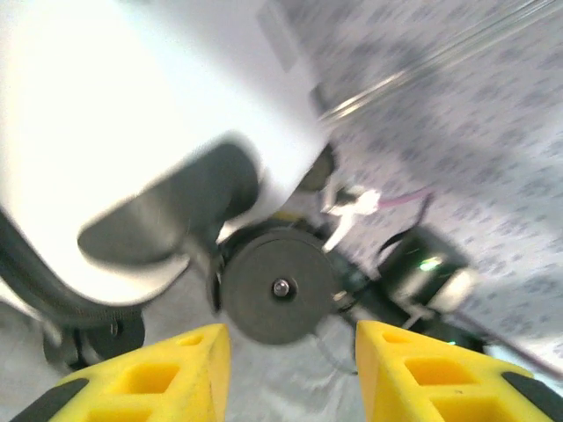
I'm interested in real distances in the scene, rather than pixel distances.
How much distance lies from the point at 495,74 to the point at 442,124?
14.5 centimetres

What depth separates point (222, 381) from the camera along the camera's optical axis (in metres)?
0.084

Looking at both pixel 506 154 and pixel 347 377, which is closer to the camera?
pixel 347 377

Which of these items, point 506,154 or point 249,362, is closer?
point 249,362

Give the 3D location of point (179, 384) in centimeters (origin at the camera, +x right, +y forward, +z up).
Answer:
(-1.9, 6.1, -3.1)

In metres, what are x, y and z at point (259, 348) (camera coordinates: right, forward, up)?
(-0.035, 0.463, -0.184)

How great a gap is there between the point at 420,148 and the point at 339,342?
471 mm

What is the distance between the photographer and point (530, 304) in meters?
0.630

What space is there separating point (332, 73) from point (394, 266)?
0.608m

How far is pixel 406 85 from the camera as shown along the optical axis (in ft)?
2.753

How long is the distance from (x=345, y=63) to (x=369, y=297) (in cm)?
61.3

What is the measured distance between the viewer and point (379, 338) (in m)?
0.077

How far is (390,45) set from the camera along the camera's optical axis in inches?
29.71

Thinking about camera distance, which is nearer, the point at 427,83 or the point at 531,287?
the point at 531,287

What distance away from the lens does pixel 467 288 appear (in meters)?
0.300

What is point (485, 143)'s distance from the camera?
723 mm

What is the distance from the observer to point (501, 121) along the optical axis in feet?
2.336
